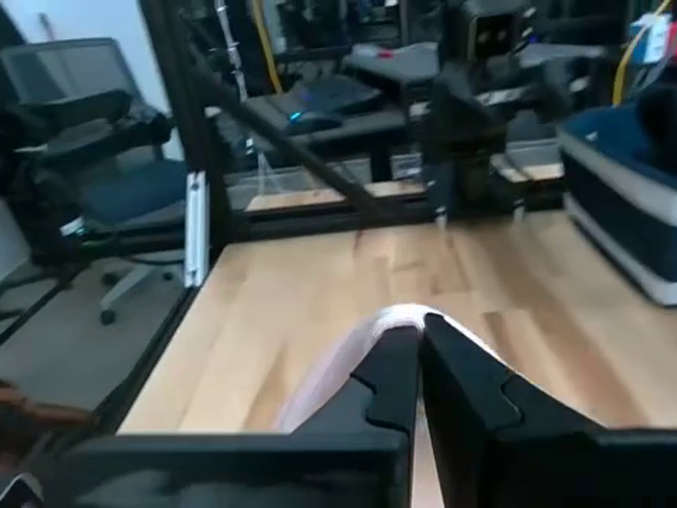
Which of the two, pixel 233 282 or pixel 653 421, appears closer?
pixel 653 421

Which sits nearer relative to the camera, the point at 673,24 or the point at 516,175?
the point at 516,175

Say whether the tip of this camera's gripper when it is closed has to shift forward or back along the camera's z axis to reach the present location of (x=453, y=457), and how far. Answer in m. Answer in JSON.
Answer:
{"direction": "back", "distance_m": 0.033}

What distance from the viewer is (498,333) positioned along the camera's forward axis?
16.62 inches

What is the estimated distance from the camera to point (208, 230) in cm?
67.3

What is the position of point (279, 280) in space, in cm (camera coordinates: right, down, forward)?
(-7.4, 3.4, 59.8)

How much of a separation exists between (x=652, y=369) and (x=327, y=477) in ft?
1.345

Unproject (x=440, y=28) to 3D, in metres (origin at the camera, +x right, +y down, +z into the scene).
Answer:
(0.119, -0.260, 0.517)

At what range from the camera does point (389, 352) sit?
8.2 centimetres

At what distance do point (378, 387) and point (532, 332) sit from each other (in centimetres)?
39.2

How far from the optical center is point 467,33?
436mm

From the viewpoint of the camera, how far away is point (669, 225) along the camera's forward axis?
362 mm

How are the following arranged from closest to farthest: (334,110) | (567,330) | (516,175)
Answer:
1. (567,330)
2. (516,175)
3. (334,110)

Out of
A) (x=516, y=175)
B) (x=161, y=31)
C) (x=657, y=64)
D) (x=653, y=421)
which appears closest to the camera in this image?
(x=653, y=421)

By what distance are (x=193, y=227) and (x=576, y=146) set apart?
510 mm

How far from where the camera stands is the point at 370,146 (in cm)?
103.5

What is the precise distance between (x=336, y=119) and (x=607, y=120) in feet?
2.168

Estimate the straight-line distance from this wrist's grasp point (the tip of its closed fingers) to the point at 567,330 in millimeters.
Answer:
361

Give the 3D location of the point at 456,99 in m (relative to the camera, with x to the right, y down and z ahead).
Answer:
(0.115, -0.151, 0.437)

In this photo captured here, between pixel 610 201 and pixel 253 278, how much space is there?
438 mm

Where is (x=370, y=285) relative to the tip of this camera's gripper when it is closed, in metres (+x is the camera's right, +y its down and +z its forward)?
(0.019, 0.019, 0.439)

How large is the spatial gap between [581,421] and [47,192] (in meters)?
0.816

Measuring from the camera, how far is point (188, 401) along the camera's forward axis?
422 millimetres

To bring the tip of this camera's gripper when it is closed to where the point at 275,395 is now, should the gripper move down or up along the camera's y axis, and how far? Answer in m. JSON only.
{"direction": "down", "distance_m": 0.106}

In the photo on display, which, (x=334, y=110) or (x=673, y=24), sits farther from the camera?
(x=673, y=24)

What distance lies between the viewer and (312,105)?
1.223 metres

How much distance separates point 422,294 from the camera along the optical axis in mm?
510
